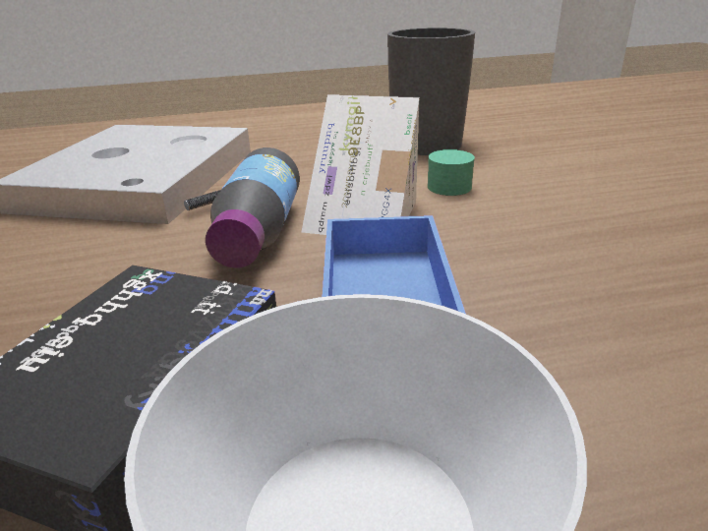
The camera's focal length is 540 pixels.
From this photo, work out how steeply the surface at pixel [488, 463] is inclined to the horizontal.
62 deg
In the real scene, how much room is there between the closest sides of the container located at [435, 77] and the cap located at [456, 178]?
6.0 centimeters
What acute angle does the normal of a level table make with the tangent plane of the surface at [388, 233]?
0 deg
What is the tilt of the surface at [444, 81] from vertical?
2 deg
